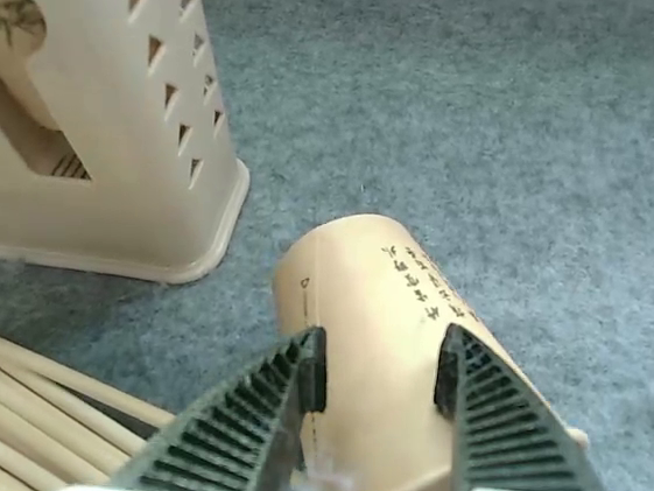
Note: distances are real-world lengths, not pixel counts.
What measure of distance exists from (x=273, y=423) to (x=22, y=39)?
0.116 meters

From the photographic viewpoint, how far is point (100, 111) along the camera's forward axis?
0.151 metres

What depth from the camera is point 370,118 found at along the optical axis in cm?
27.5

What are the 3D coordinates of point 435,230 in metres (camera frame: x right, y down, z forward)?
(0.048, -0.007, 0.230)

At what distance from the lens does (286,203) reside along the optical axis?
24.3 centimetres

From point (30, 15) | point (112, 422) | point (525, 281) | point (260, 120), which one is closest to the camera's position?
point (30, 15)

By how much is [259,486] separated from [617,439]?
0.477 feet

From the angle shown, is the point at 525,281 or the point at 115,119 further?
the point at 525,281

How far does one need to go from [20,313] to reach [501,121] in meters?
0.237

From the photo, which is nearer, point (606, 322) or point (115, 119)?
point (115, 119)

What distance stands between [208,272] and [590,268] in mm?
159

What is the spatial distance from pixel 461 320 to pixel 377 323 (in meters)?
0.022

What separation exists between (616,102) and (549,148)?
0.057 m

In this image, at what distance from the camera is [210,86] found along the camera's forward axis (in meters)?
0.200

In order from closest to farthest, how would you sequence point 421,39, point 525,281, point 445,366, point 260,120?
point 445,366, point 525,281, point 260,120, point 421,39

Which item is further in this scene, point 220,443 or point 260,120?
point 260,120

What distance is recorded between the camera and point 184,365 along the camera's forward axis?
198mm

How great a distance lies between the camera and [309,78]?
29.7 cm

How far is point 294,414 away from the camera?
10.6 cm

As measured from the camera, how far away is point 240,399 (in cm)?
9.9

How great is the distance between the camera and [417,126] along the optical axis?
271 mm

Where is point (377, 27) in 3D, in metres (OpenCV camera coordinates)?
(0.031, -0.135, 0.325)

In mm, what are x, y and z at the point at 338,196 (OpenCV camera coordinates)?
(5, -23, 244)
